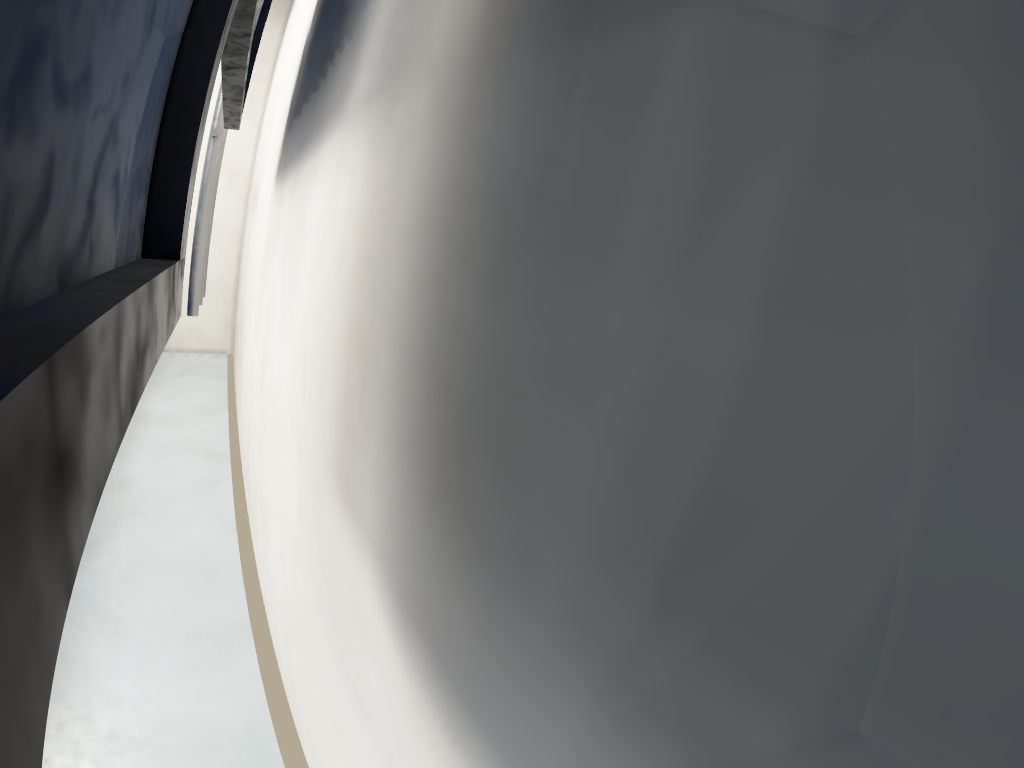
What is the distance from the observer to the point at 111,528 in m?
1.316

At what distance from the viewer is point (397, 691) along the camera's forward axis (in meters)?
0.263

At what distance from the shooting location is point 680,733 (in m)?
0.097

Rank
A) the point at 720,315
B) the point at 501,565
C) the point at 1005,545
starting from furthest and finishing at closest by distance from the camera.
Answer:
the point at 501,565 → the point at 720,315 → the point at 1005,545

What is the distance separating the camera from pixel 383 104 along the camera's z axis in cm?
31.1

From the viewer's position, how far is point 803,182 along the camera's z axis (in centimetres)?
7.9

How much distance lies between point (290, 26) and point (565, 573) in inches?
125.90

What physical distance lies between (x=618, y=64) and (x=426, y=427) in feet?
0.529

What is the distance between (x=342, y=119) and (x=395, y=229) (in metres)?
0.257

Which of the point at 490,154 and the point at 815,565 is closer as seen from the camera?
the point at 815,565

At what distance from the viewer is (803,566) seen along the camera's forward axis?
3.09 inches

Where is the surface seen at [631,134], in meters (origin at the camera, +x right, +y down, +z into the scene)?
(0.030, -0.063, 0.118)

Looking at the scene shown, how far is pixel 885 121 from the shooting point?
64mm

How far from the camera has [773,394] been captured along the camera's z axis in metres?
0.087

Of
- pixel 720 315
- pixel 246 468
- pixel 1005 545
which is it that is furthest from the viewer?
pixel 246 468

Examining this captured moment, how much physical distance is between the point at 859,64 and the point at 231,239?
4.137 metres

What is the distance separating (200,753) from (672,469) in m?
1.176

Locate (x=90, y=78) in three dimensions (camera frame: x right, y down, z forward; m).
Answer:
(-0.111, -0.080, 0.085)

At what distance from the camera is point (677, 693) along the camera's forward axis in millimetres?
100

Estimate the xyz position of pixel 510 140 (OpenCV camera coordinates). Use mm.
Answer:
(-1, -86, 167)

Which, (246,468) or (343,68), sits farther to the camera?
(246,468)

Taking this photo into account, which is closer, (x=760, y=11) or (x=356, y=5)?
(x=760, y=11)

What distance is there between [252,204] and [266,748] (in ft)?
8.300
